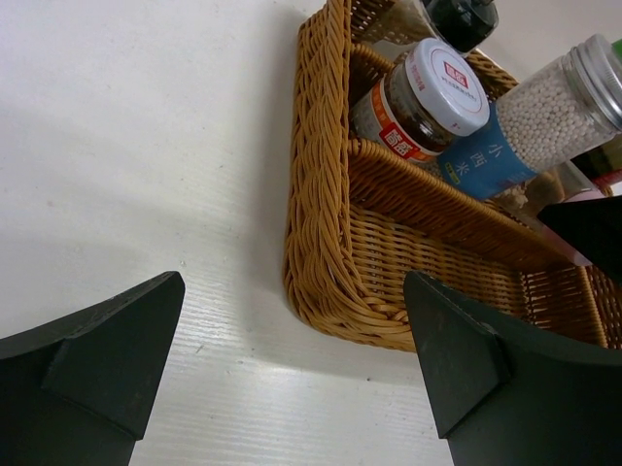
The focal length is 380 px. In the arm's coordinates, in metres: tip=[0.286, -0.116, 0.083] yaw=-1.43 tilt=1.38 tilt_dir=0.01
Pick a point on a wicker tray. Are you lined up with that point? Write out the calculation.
Wicker tray: pixel (372, 218)
Going straight down, the gripper lands at: (221, 320)
Offset right in the picture ≈ 0.103 m
Offset up in the picture ≈ 0.085 m
Picture right, in the arm's axes = (cos(yaw), sin(yaw)) = (cos(-1.43), sin(-1.43)) = (0.140, -0.990)
Picture up, in the arm's axes = (-sin(yaw), cos(yaw)) = (0.990, 0.140)
Move = offset right × picture right + offset up × picture up = 0.103 × (0.140, -0.990) + 0.085 × (0.990, 0.140) = (0.099, -0.090) m
Target = tip + move = (0.286, -0.116) + (0.099, -0.090) = (0.385, -0.206) m
Distance to move = √(0.099² + (-0.090)²) = 0.134 m
Lined up (within 0.02 m)? 0.134 ≥ 0.02, so no
